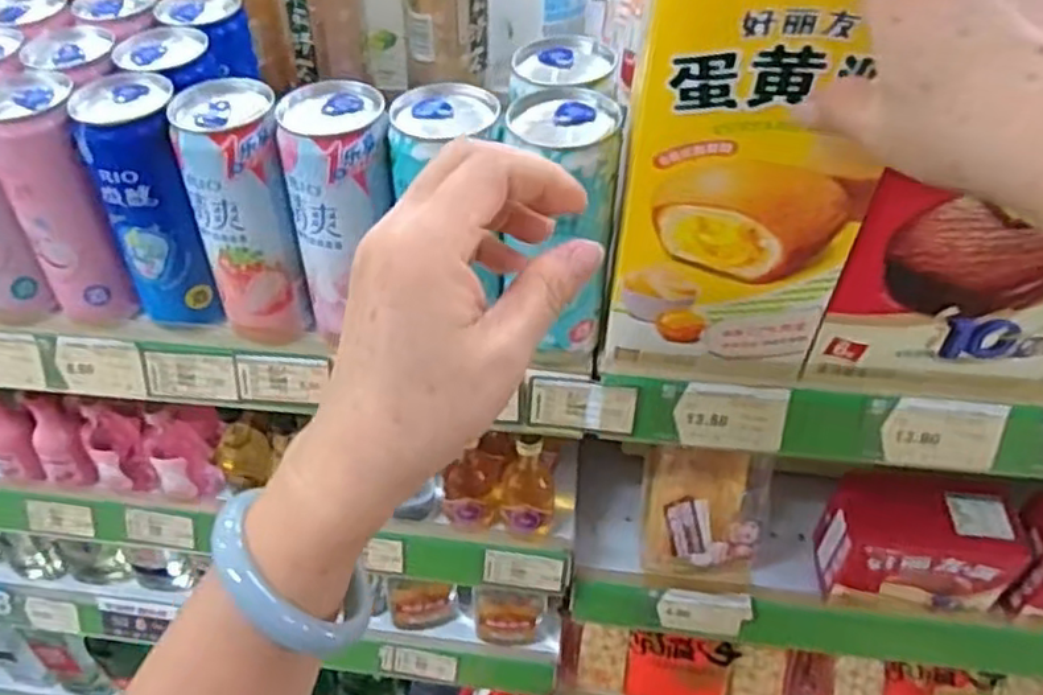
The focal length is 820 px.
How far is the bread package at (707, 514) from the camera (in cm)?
62.7
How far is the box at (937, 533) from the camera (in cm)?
59.2
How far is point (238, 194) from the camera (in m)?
0.441
